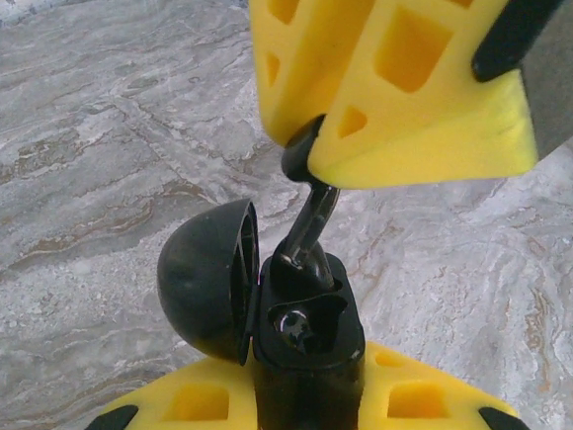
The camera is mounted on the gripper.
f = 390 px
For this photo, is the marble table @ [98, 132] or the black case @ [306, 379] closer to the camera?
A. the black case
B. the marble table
A
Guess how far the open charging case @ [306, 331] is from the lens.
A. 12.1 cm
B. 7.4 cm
B
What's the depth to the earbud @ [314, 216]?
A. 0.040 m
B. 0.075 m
B
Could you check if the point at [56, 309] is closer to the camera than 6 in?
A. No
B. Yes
A
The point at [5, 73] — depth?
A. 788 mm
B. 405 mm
B
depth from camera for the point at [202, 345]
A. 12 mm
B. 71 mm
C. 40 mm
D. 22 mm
B
